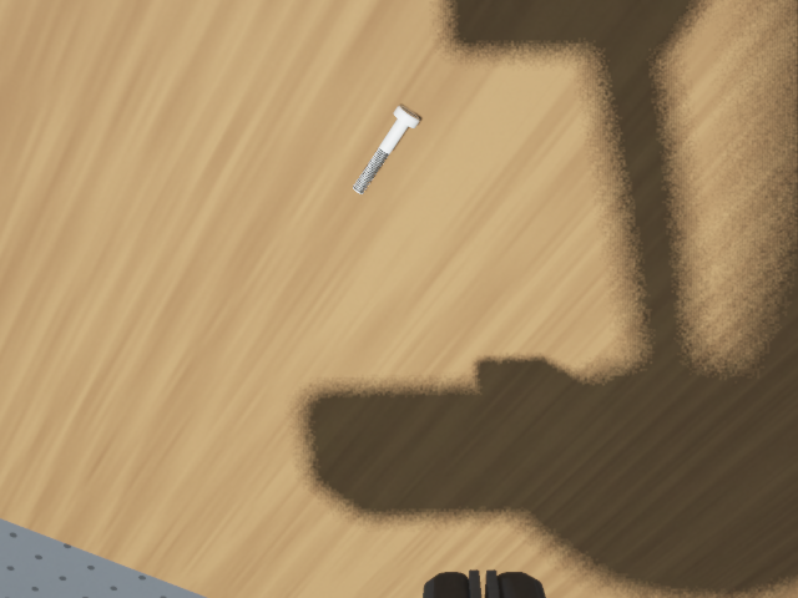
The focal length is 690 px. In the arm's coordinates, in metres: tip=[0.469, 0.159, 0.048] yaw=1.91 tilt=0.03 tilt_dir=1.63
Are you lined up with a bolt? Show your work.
Bolt: pixel (387, 146)
Going straight down, the gripper lands at: (446, 327)
Offset right in the image ≈ -0.014 m
Offset up in the image ≈ 0.051 m
Image right, in the arm's axes = (cos(yaw), sin(yaw)) = (cos(1.91), sin(1.91)) = (-0.333, 0.943)
Image up, in the arm's axes = (-sin(yaw), cos(yaw)) = (-0.943, -0.333)
Move = offset right * image right + offset up * image up = -0.014 * (-0.333, 0.943) + 0.051 * (-0.943, -0.333) = (-0.043, -0.030) m
New position = tip + move = (0.469, 0.159) + (-0.043, -0.030) = (0.426, 0.129) m
Length of the move = sqrt((-0.043)^2 + (-0.030)^2) = 0.052 m
Lined up (within 0.02 m)? 0.052 >= 0.02, so no
